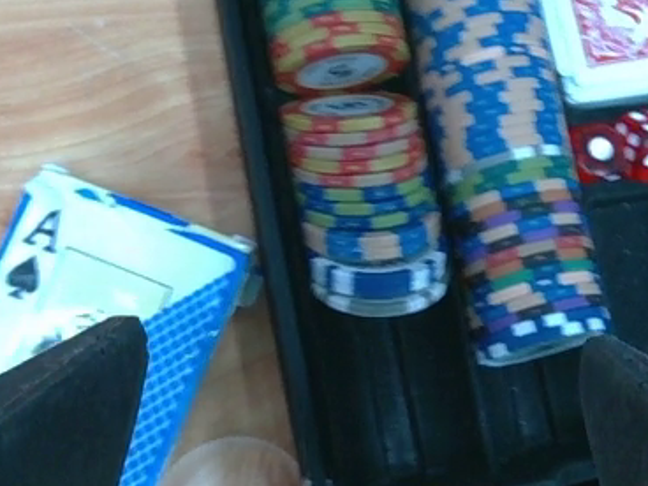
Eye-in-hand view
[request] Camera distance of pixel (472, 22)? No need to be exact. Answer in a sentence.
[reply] Pixel (472, 22) appears at a camera distance of 8 inches.
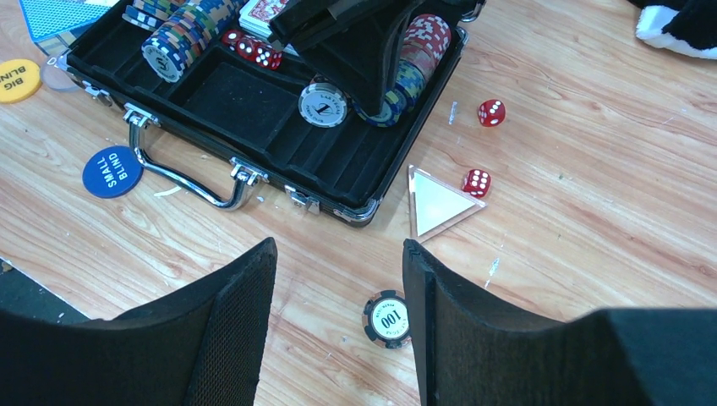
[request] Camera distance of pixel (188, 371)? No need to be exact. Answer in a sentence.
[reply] Pixel (188, 371) appears at a camera distance of 3 inches.
